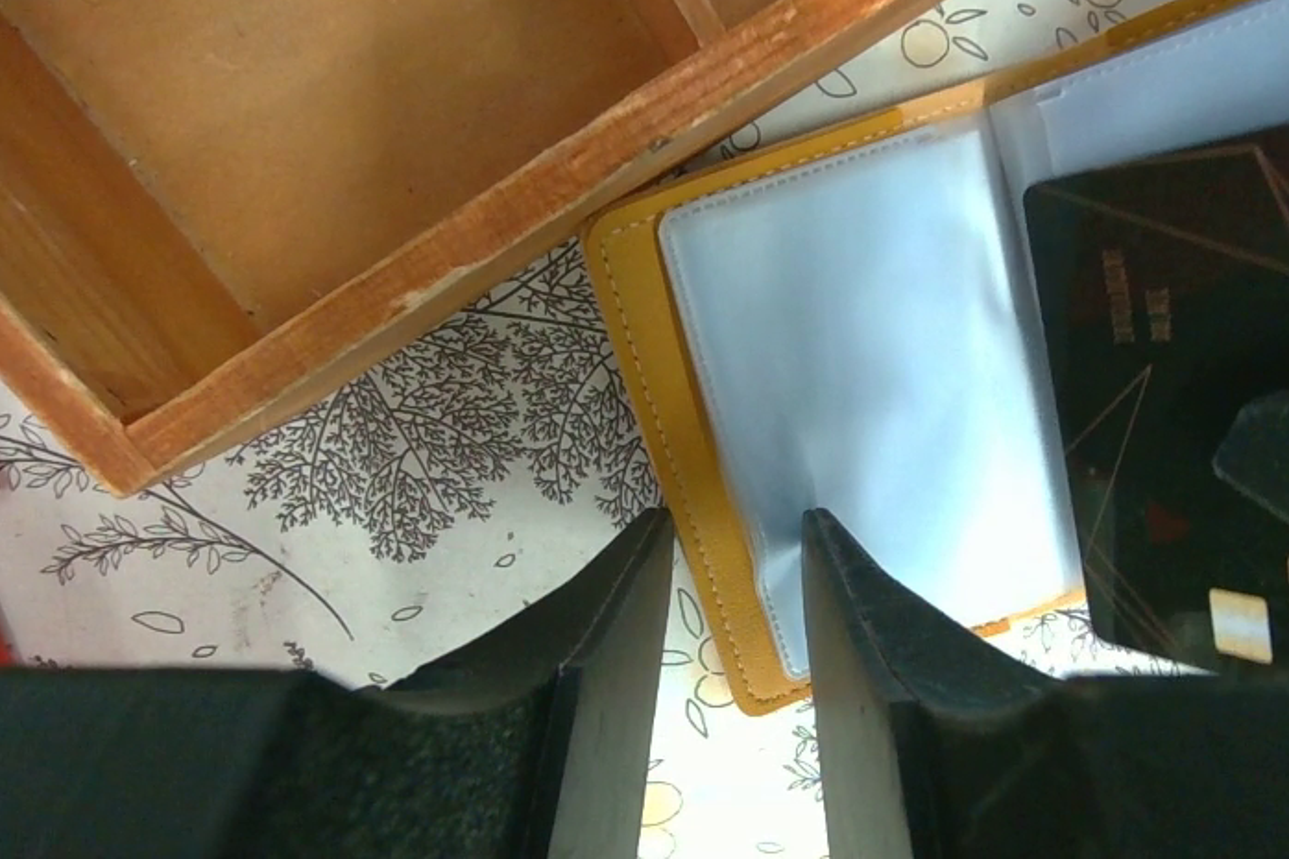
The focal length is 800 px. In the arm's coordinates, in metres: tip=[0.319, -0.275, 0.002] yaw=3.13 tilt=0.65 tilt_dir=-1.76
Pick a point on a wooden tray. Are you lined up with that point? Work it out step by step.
Wooden tray: pixel (281, 152)
Going straight down, the gripper lands at: (738, 524)
Gap right in the image ≈ -0.075 m
Gap up in the image ≈ 0.066 m
Image right, in the arm's axes = (cos(yaw), sin(yaw)) = (cos(3.13), sin(3.13)) = (-1.000, 0.012)
Image up, in the arm's axes = (-sin(yaw), cos(yaw)) = (-0.012, -1.000)
Move = gap right × image right + gap up × image up = -0.075 × (-1.000, 0.012) + 0.066 × (-0.012, -1.000) = (0.074, -0.067) m
Goal = tip + move = (0.319, -0.275) + (0.074, -0.067) = (0.393, -0.342) m
Length of the move = √(0.074² + (-0.067)²) = 0.100 m
Lined up (within 0.02 m)? 0.100 ≥ 0.02, so no
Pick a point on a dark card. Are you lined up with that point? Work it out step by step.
Dark card: pixel (1232, 254)
Going straight down, the gripper lands at: (738, 524)
Gap right in the image ≈ 0.064 m
Gap up in the image ≈ 0.051 m
Image right, in the arm's axes = (cos(yaw), sin(yaw)) = (cos(3.13), sin(3.13)) = (-1.000, 0.012)
Image up, in the arm's axes = (-sin(yaw), cos(yaw)) = (-0.012, -1.000)
Move = gap right × image right + gap up × image up = 0.064 × (-1.000, 0.012) + 0.051 × (-0.012, -1.000) = (-0.065, -0.050) m
Goal = tip + move = (0.319, -0.275) + (-0.065, -0.050) = (0.254, -0.325) m
Length of the move = √((-0.065)² + (-0.050)²) = 0.082 m
Lined up (within 0.02 m)? 0.082 ≥ 0.02, so no
